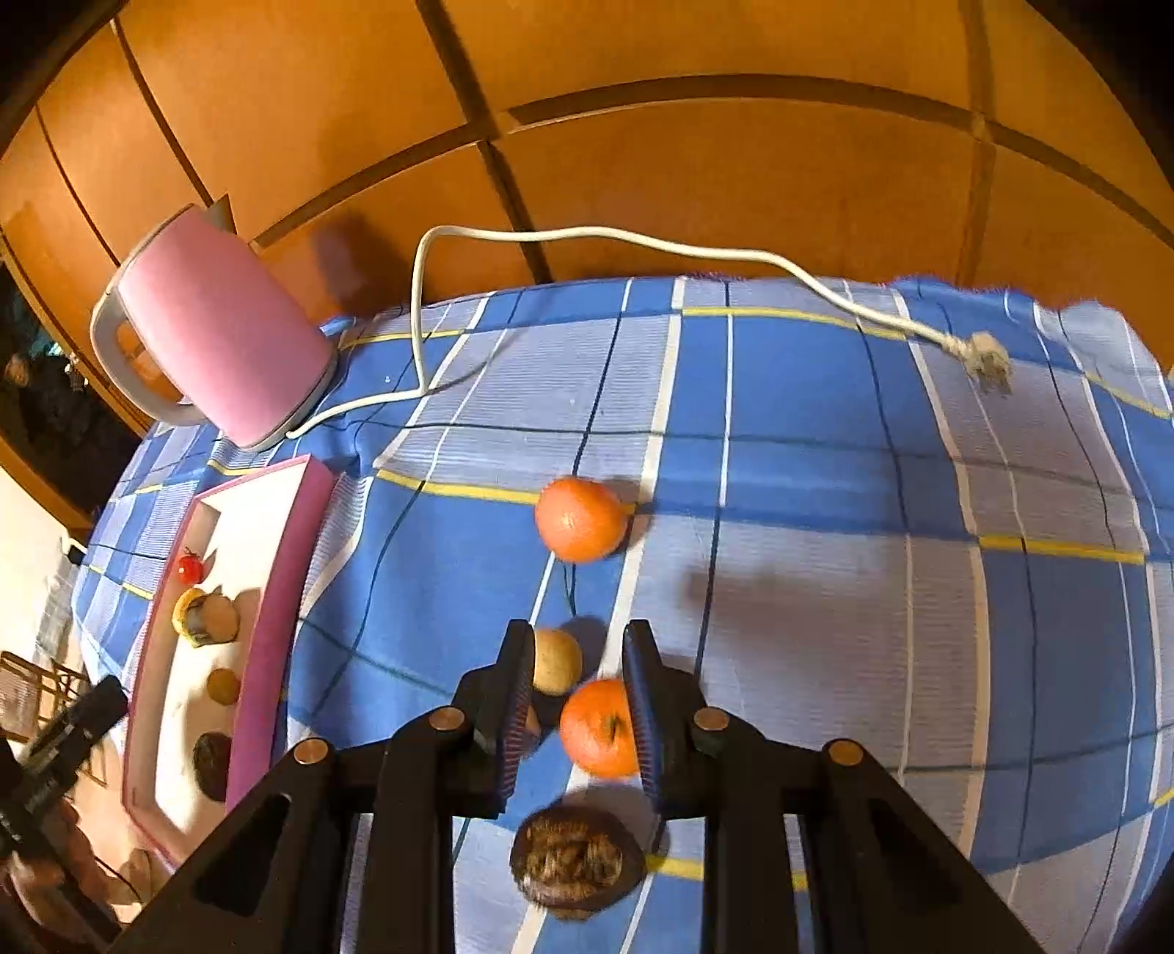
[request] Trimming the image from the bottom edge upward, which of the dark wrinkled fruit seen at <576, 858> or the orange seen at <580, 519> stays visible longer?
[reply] the orange
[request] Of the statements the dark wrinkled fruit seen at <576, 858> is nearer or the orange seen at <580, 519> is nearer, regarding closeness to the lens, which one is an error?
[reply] the orange is nearer
